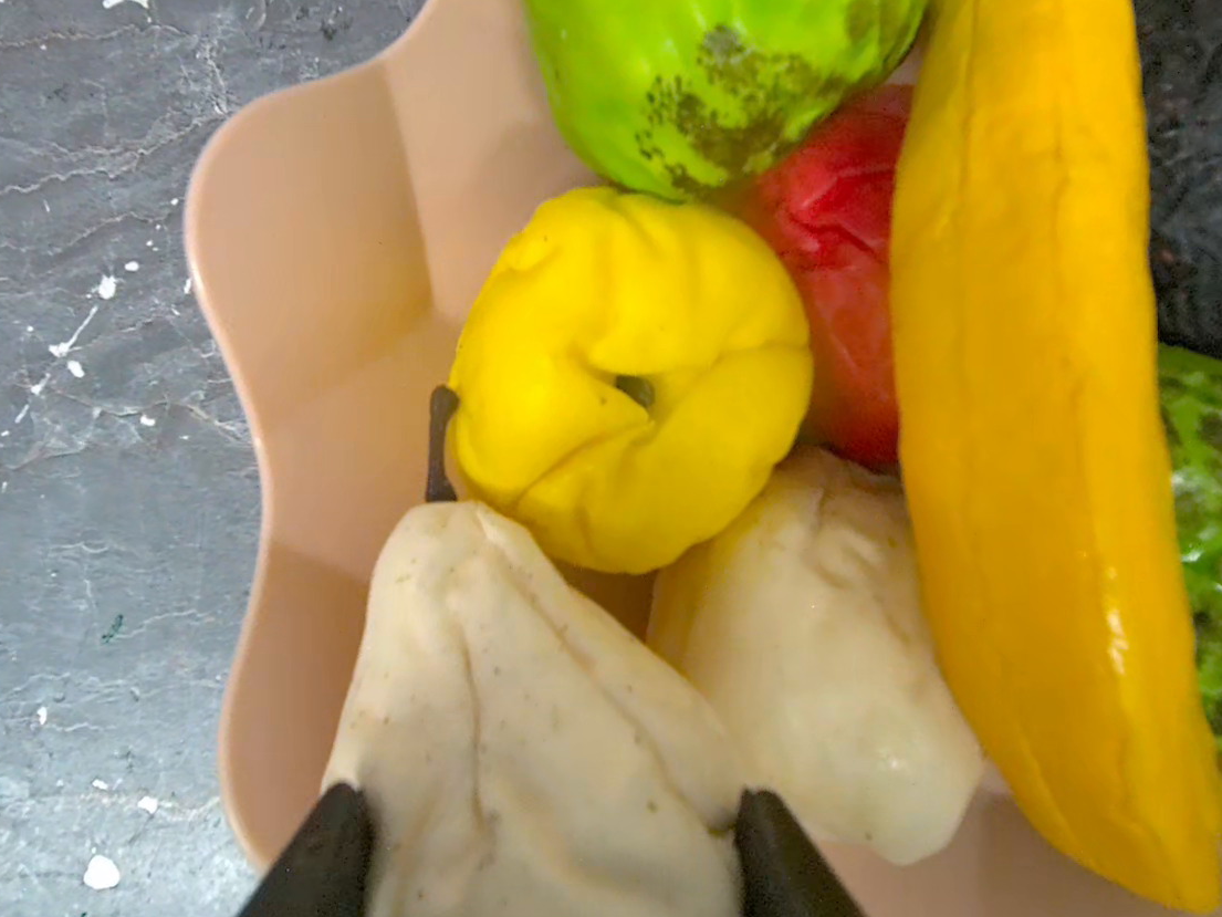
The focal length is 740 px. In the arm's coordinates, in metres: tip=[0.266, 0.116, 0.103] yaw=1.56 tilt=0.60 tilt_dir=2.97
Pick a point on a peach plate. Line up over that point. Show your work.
Peach plate: at (324, 216)
Spot straight below the gripper: (571, 822)
Gap right in the picture: about -0.043 m
Gap up in the picture: about 0.087 m
Picture right, in the arm's axes = (cos(yaw), sin(yaw)) = (cos(1.56), sin(1.56)) = (0.011, 1.000)
Picture up, in the arm's axes = (-sin(yaw), cos(yaw)) = (-1.000, 0.011)
Move = gap right * picture right + gap up * picture up = -0.043 * (0.011, 1.000) + 0.087 * (-1.000, 0.011) = (-0.087, -0.042) m
Target = tip + move = (0.266, 0.116) + (-0.087, -0.042) = (0.179, 0.074) m
Length of the move = sqrt((-0.087)^2 + (-0.042)^2) = 0.097 m
Lined up to begin with (within 0.02 m)? 0.097 >= 0.02, so no
